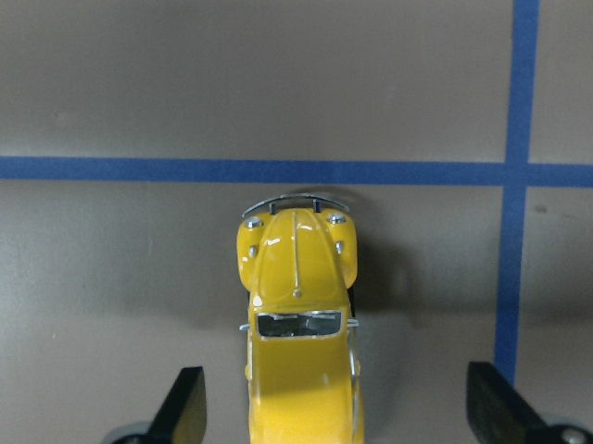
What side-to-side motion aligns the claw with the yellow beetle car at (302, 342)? Estimate: 0.4 in to the left.
